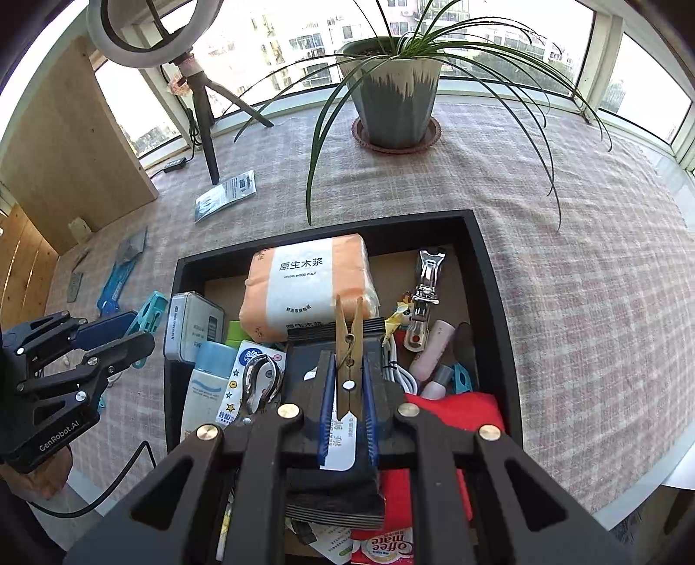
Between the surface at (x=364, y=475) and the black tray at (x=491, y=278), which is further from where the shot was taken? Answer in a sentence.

Comparing the surface at (x=364, y=475) and the black tray at (x=491, y=278), the more distant object is the black tray at (x=491, y=278).

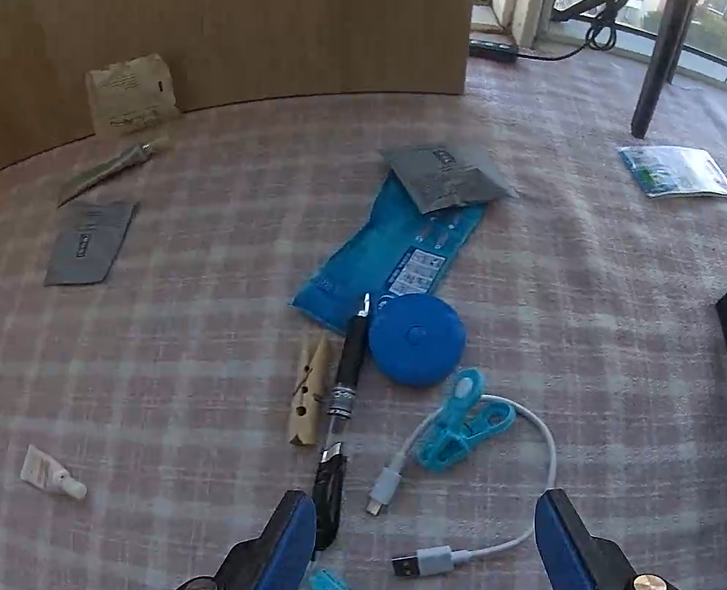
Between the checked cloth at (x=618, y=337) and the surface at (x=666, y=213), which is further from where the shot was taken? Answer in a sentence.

Comparing the checked cloth at (x=618, y=337) and the surface at (x=666, y=213), the more distant object is the surface at (x=666, y=213).

